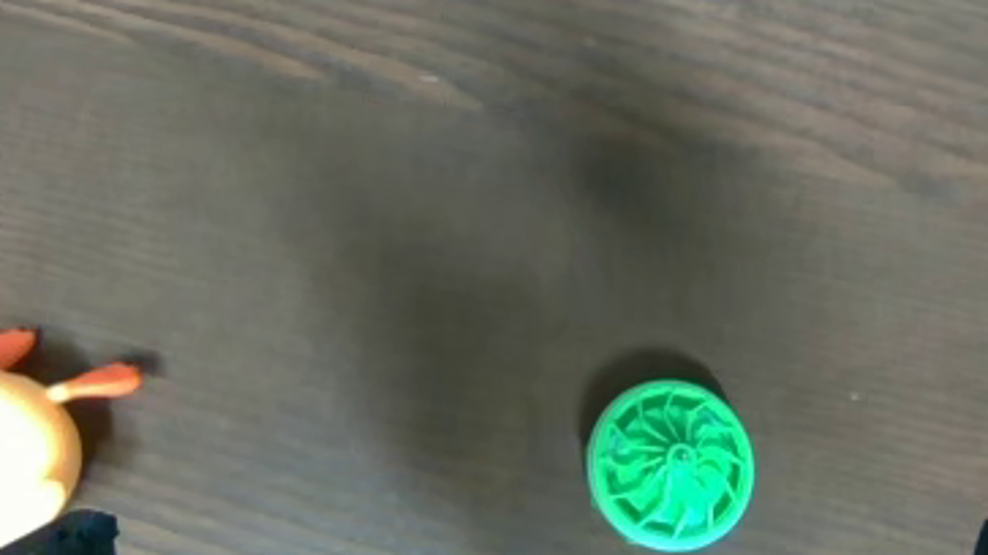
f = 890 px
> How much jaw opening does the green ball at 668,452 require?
Something like 5.0 centimeters.
